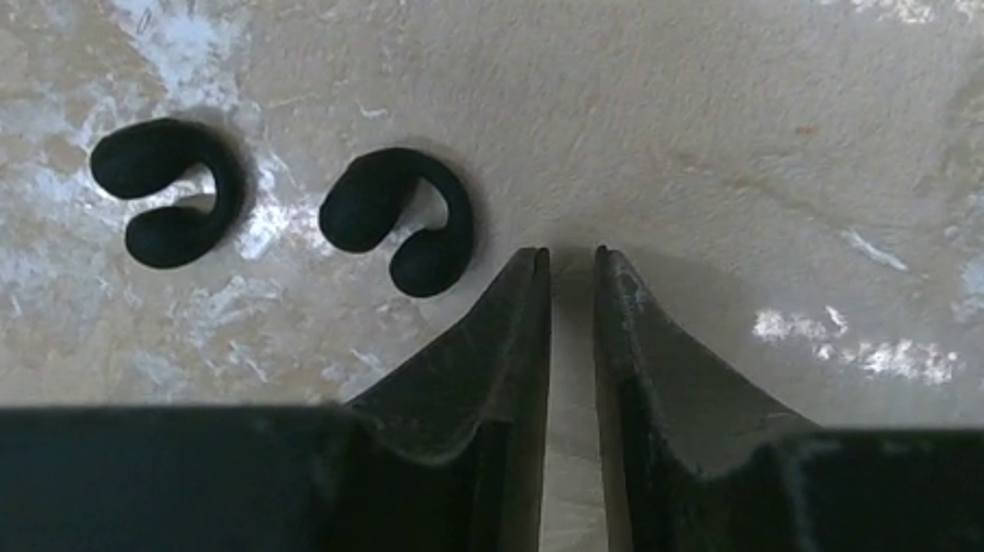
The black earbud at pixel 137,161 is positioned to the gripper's left.
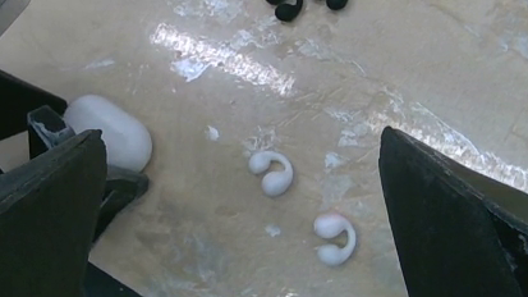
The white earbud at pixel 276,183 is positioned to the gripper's right.
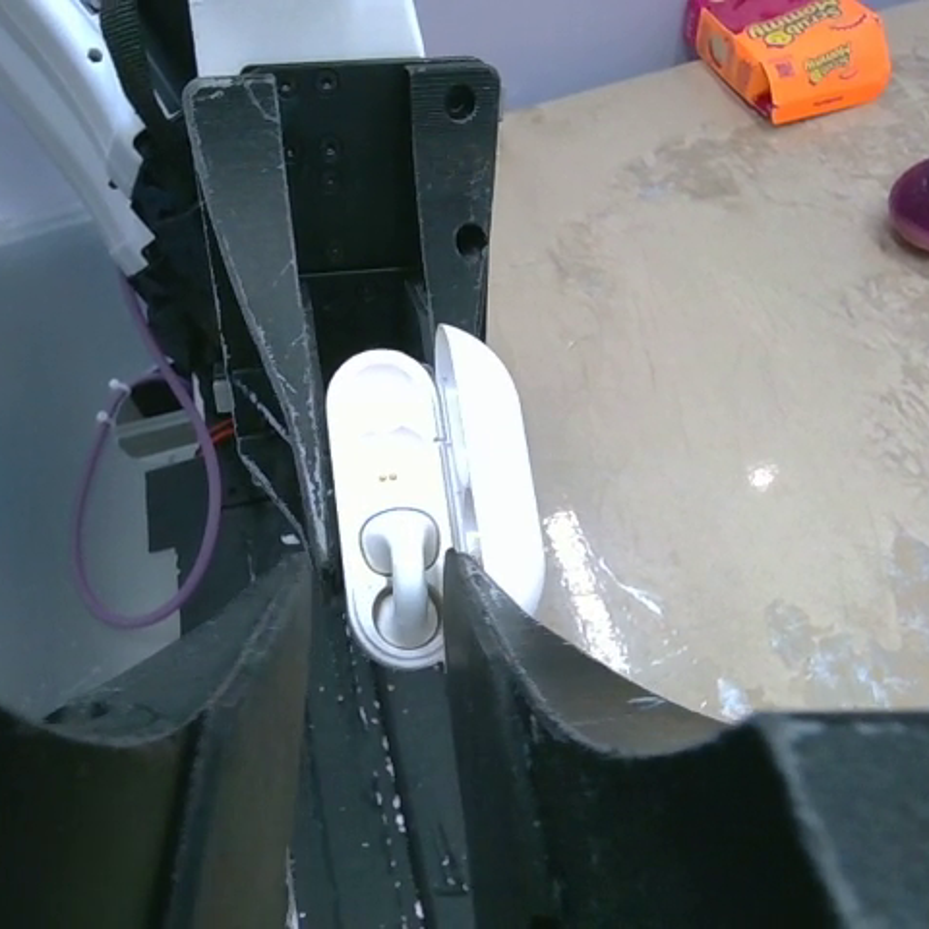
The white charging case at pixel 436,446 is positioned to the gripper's right.
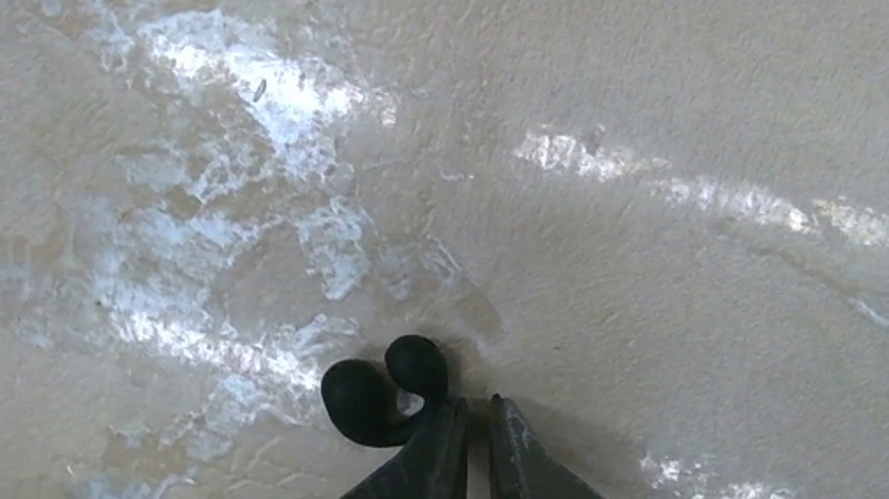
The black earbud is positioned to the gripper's left.
